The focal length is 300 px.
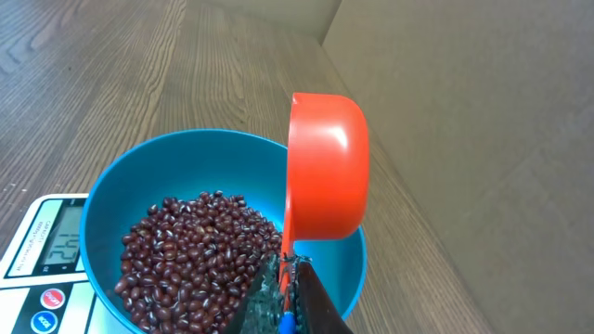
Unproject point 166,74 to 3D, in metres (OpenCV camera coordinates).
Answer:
(-0.199, -0.141, 0.467)

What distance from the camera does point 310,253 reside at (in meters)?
0.240

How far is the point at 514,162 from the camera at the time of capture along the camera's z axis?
12.82 inches

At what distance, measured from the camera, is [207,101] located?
1.485ft

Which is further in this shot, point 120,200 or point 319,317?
point 120,200

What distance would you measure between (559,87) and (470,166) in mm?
119

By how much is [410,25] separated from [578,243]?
0.411 m

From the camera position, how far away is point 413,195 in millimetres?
459

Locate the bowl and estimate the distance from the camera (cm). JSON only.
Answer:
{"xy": [186, 159], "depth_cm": 23.3}

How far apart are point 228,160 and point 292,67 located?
1.588ft

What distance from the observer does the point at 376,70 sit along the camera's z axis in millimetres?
601

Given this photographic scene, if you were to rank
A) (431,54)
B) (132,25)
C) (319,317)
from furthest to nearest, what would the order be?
(132,25)
(431,54)
(319,317)

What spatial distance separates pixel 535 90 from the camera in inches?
12.49

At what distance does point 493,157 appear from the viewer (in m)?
0.350

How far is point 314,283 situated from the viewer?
0.248 ft

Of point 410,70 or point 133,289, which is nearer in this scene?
point 133,289

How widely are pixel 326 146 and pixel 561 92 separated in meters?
0.326

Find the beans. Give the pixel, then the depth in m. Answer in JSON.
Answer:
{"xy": [186, 250], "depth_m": 0.202}

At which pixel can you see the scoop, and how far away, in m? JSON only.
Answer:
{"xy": [324, 167], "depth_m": 0.101}

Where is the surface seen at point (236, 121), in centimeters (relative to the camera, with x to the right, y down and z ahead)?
(-8.5, -6.5, 44.2)
